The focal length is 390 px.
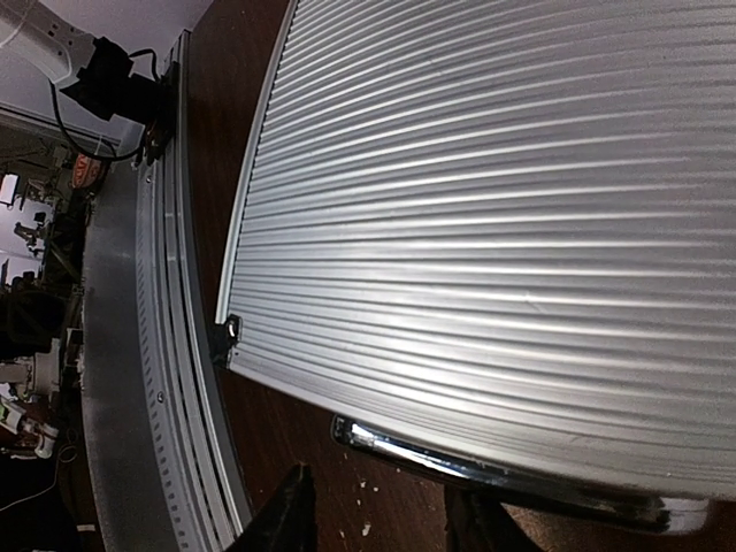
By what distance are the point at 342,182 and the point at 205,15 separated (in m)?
0.600

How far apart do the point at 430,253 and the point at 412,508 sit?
0.375ft

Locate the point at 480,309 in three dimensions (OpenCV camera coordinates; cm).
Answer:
(2.0, 0.7, 7.1)

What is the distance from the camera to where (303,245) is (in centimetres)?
10.7

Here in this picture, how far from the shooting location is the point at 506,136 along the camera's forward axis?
0.072m

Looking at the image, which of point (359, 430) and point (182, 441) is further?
point (182, 441)

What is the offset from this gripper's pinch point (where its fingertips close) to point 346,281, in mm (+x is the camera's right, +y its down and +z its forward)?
(-8, -53, 2)

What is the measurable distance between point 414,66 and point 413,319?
0.065 meters

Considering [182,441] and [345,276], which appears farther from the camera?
[182,441]

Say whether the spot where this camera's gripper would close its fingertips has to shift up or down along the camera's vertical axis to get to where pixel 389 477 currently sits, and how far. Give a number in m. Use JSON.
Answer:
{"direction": "down", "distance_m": 0.030}

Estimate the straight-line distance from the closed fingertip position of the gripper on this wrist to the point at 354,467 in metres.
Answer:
0.076

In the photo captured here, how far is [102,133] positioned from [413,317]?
34.20 inches

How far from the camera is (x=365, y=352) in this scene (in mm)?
87

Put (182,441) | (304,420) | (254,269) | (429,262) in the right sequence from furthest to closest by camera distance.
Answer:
(182,441) > (304,420) > (254,269) > (429,262)

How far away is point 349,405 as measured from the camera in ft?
0.285

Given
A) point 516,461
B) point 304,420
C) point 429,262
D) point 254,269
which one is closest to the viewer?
point 516,461

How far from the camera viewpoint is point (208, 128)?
0.337 meters

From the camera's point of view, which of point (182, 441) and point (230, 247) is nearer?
point (230, 247)

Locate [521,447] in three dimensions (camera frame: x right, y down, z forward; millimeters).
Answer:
(25, 30, 59)

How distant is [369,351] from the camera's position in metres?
0.086

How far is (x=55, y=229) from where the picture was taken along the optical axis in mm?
2735

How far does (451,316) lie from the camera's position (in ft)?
0.246

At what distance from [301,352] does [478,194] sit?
59 mm

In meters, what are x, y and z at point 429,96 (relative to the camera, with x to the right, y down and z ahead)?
(0.014, -0.043, 0.087)

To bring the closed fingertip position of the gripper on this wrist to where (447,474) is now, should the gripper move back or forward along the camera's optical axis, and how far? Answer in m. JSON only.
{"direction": "back", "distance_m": 0.023}

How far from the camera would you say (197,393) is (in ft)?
0.859

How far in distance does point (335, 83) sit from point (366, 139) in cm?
3.0
